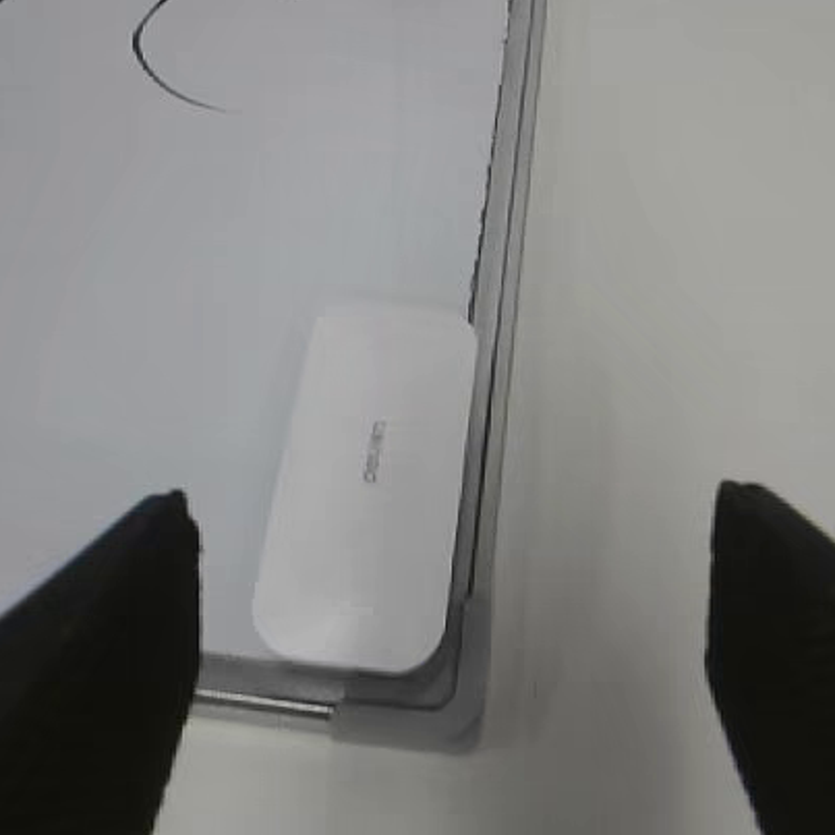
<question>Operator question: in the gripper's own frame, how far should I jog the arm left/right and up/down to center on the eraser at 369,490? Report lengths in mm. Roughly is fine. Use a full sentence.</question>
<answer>In gripper coordinates, pointing the fingers straight at the eraser at 369,490 calls for a shift of 26 mm left and 119 mm down.</answer>
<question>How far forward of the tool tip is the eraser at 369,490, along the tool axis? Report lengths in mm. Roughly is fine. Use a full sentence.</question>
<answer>Counting only the direction the gripper points, the eraser at 369,490 is ahead of the jaw tips by 202 mm.</answer>
